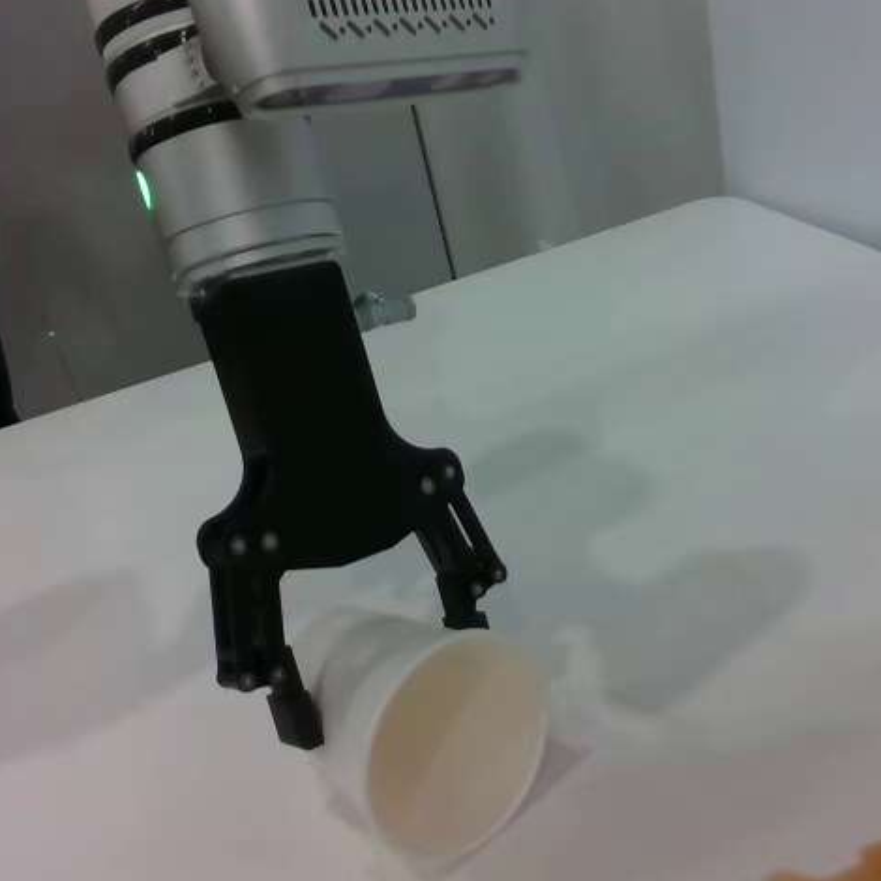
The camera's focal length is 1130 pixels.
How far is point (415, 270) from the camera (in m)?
1.555
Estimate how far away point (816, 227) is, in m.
0.760
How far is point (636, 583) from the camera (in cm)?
47.0
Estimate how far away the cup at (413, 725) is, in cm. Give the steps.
Actual span ≈ 6.6 cm
Edges: (393, 847), (431, 626)
Span in pixels = √((431 - 393)² + (847 - 626)²) = 224 px
Depth = focal length × actual span / span in pixels = 1130 × 6.6 / 224 = 33.3 cm
